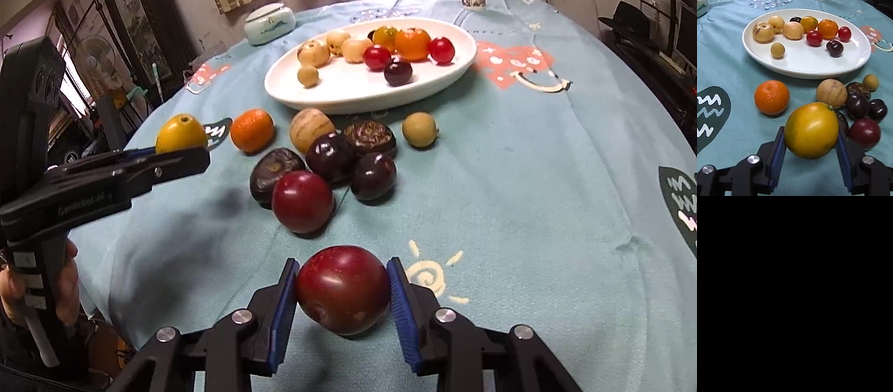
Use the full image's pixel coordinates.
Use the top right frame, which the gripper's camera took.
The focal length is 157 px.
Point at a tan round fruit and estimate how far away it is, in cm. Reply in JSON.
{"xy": [831, 93], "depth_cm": 19.6}
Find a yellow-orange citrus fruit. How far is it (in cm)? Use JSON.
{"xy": [812, 130], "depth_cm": 9.3}
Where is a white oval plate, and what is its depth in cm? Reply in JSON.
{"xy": [810, 63], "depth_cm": 27.0}
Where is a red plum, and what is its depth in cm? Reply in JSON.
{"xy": [865, 132], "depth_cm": 16.2}
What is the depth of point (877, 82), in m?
0.24
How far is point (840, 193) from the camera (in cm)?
13.8
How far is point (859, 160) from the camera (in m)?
0.08
